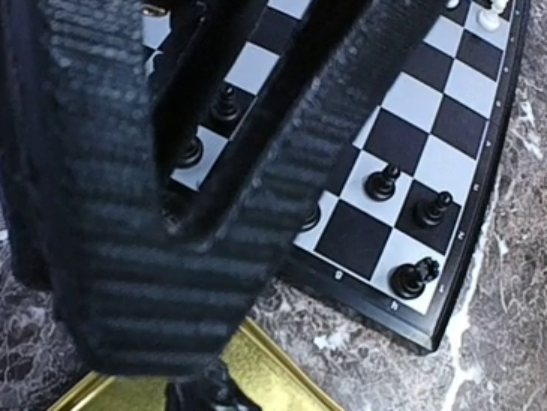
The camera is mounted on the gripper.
1. What's the distance between the spot at 23,380 and the spot at 448,410 (inches)? Tell me briefly.
Around 8.4 inches.
2. The spot at 426,378 — depth (inches)? Answer in a sentence.
It's about 9.7 inches away.
3. Would you say the spot at 448,410 is behind the spot at 439,146, depth-wise, from the camera's view?
no
